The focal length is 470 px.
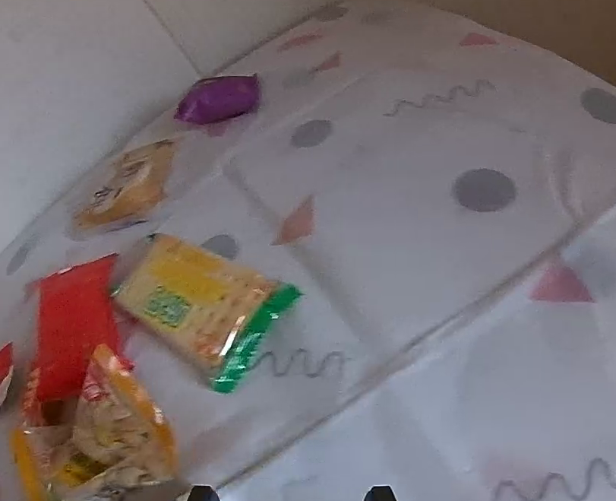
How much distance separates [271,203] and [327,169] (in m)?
0.04

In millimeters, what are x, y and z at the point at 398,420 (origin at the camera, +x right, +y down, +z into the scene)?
(35, 62, 164)

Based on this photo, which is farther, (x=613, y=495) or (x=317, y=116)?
(x=317, y=116)

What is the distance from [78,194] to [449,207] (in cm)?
31.6

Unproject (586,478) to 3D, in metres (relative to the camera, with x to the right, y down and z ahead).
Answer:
(0.098, 0.071, 0.124)

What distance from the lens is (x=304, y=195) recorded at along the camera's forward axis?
25.6cm

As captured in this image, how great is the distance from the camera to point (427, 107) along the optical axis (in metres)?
0.27

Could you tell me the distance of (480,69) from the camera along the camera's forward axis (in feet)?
0.89

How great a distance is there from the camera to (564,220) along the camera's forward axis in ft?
0.62

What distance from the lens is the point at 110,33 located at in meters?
0.36

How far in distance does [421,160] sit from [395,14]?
7.70 inches

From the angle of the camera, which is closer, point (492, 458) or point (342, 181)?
point (492, 458)

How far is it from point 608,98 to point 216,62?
34.1cm

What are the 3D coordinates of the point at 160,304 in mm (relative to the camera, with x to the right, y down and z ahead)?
(-74, 25, 227)

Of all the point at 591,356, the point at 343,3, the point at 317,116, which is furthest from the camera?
the point at 343,3

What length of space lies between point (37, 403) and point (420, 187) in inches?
9.48

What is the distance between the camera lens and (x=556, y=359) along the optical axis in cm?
15.4

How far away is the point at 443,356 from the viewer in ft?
0.57

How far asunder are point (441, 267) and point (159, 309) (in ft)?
0.45

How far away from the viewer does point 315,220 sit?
242 millimetres

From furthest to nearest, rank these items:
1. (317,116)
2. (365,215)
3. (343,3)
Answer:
(343,3)
(317,116)
(365,215)

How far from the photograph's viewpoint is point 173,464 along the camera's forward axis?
6.81 inches

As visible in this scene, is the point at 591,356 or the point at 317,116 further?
the point at 317,116
